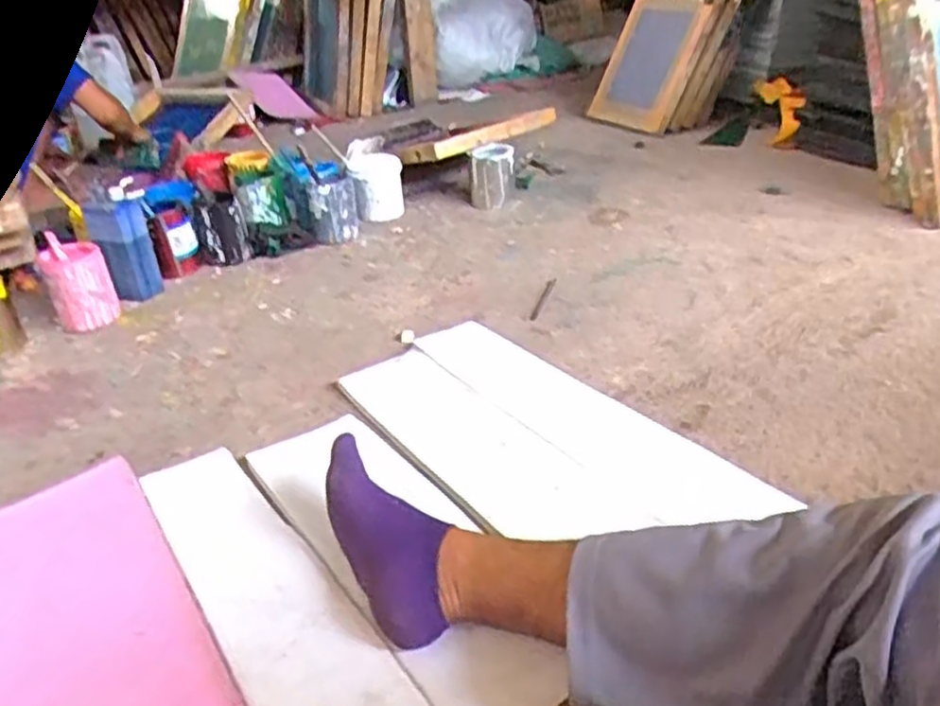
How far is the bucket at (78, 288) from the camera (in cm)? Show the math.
Edges: (49, 231), (90, 331)
Actual size ~ 18.5 cm
Size in the image = sqrt((90 - 49)**2 + (331 - 231)**2) = 108 px
Focal length ~ 750 px
Depth = focal length * actual size / size in the image = 750 * 18.5 / 108 = 128.5 cm
